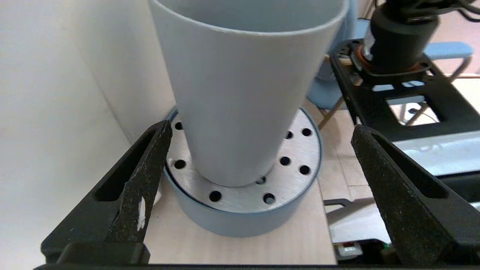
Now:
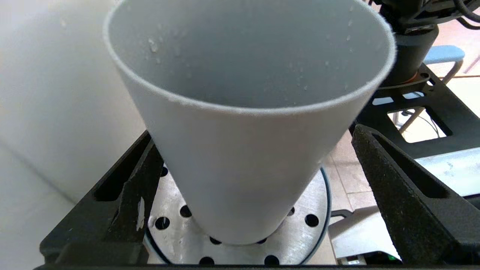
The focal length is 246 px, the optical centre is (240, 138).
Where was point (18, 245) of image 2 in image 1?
[76, 156]
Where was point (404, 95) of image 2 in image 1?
[403, 83]
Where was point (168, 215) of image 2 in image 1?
[185, 159]
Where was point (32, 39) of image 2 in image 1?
out of view
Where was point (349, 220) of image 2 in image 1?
[348, 208]
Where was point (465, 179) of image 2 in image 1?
[452, 159]
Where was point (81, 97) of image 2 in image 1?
[126, 47]
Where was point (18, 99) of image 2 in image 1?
[90, 37]
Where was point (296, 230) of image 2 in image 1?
[290, 176]
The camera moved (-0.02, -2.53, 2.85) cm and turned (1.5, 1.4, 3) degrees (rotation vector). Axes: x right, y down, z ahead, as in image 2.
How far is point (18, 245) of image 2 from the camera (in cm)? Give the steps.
In image 1: (76, 156)
Lens distortion: small
Without the rotation = (76, 156) rotated by (-1.5, -1.4, -3) degrees = (68, 172)
Disparity in y = 172 - 245 = -73 px
Pixels from centre = 172 - 138 = 34 px
Depth = (focal length * move down - pixels from centre * move ahead) / disparity = (246 * (-2.53) - 34 * 2.85) / (-73) = (-622.38 - 96.9) / (-73) = -719.28 / (-73) = 9.9 cm
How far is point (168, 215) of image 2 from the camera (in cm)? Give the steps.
In image 1: (185, 159)
Lens distortion: small
Without the rotation = (185, 159) rotated by (-1.5, -1.4, -3) degrees = (180, 169)
Disparity in y = 169 - 215 = -46 px
Pixels from centre = 169 - 138 = 31 px
Depth = (focal length * move down - pixels from centre * move ahead) / disparity = (246 * (-2.53) - 31 * 2.85) / (-46) = (-622.38 - 88.35) / (-46) = -710.73 / (-46) = 15.5 cm
